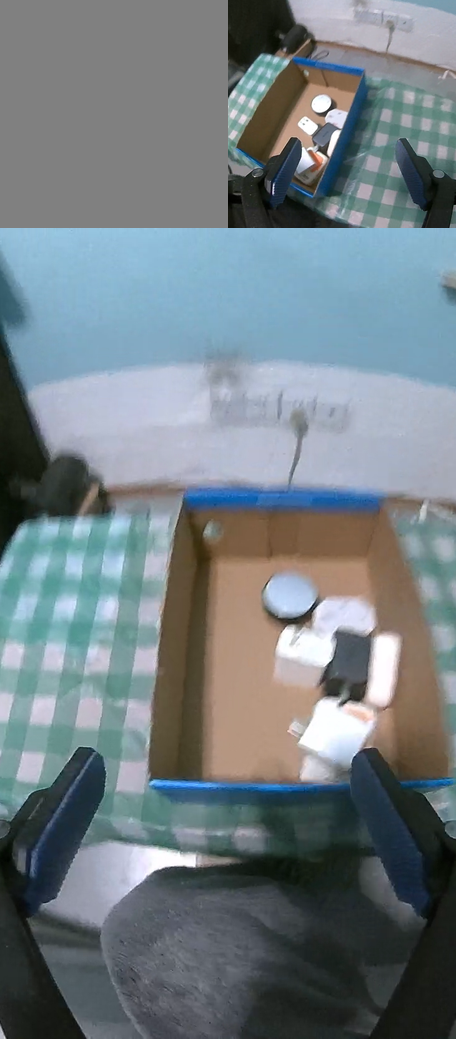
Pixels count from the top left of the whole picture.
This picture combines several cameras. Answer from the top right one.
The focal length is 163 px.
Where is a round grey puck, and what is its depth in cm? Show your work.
Location: (321, 103)
Edges: (313, 111), (329, 97)
Span in pixels = sqrt((329 - 313)^2 + (111 - 97)^2) = 21 px
Physical span: about 6.3 cm
Depth = focal length * physical span / span in pixels = 163 * 6.3 / 21 = 48.9 cm
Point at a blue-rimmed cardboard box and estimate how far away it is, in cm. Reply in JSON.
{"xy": [352, 113], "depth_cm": 37.5}
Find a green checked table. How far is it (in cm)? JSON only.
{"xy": [447, 134], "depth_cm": 39.4}
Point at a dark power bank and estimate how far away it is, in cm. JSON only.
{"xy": [325, 134], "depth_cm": 39.2}
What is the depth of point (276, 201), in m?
0.07
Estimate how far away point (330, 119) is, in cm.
43.8
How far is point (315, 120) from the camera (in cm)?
46.6
